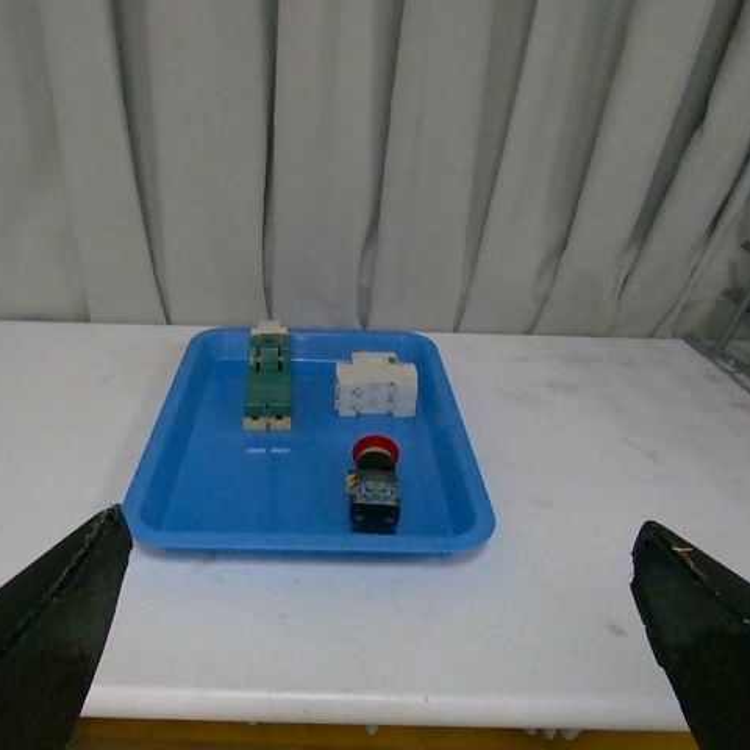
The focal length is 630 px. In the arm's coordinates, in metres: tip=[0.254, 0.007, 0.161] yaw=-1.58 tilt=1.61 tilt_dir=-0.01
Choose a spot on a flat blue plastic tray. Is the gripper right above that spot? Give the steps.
Flat blue plastic tray: pixel (224, 486)
Spot straight below the gripper: below the picture
Error right in the picture ≈ -0.076 m
Error up in the picture ≈ 0.333 m
Picture right, in the arm's axes = (cos(yaw), sin(yaw)) = (cos(-1.58), sin(-1.58)) = (-0.009, -1.000)
Picture up, in the arm's axes = (-sin(yaw), cos(yaw)) = (1.000, -0.009)
Move = error right · picture right + error up · picture up = -0.076 · (-0.009, -1.000) + 0.333 · (1.000, -0.009) = (0.334, 0.073) m
Goal = tip + move = (0.254, 0.007) + (0.334, 0.073) = (0.588, 0.080) m
Length of the move = √(0.334² + 0.073²) = 0.342 m
Lined up (within 0.02 m)? 0.342 ≥ 0.02, so no
